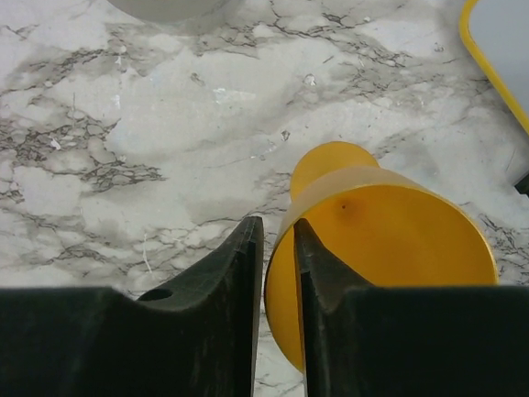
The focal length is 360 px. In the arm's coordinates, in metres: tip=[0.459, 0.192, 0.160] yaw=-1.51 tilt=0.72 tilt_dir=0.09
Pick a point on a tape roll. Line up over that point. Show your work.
Tape roll: at (199, 7)
Going straight down, the gripper lands at: (289, 178)
Gap right in the image ≈ -0.054 m
Gap up in the image ≈ 0.116 m
Image right, in the arm's axes = (cos(yaw), sin(yaw)) = (cos(-1.51), sin(-1.51)) = (0.061, -0.998)
Image up, in the arm's axes = (-sin(yaw), cos(yaw)) = (0.998, 0.061)
Move = gap right × image right + gap up × image up = -0.054 × (0.061, -0.998) + 0.116 × (0.998, 0.061) = (0.112, 0.061) m
Target = tip + move = (0.459, 0.192) + (0.112, 0.061) = (0.571, 0.253) m
Length of the move = √(0.112² + 0.061²) = 0.128 m
Lined up before the move (within 0.02 m)? 0.128 ≥ 0.02, so no
